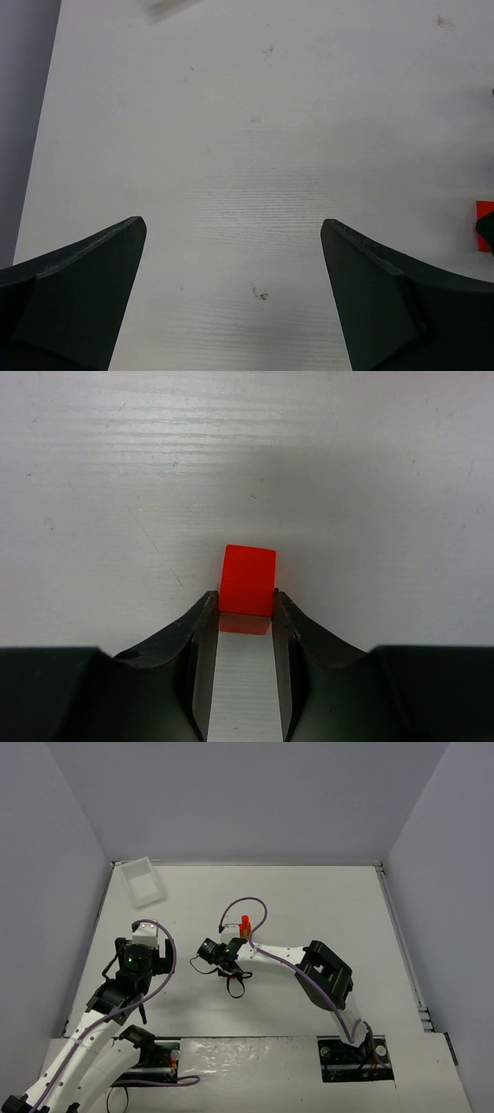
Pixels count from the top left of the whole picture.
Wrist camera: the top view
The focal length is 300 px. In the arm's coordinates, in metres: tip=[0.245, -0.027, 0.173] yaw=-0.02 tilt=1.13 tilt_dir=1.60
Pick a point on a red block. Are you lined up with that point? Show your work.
Red block: at (484, 206)
Going straight down, the gripper lands at: (256, 246)
Offset right in the picture ≈ 0.220 m
Offset up in the picture ≈ 0.035 m
Picture right, in the arm's axes = (cos(yaw), sin(yaw)) = (cos(-0.02), sin(-0.02)) = (1.000, -0.020)
Picture up, in the arm's axes = (-sin(yaw), cos(yaw)) = (0.020, 1.000)
Move = offset right * picture right + offset up * picture up = 0.220 * (1.000, -0.020) + 0.035 * (0.020, 1.000) = (0.221, 0.031) m
New position = tip + move = (0.245, -0.027) + (0.221, 0.031) = (0.466, 0.004) m
Distance to move = sqrt(0.221^2 + 0.031^2) = 0.223 m
Lined up (within 0.02 m)? 0.223 >= 0.02, so no
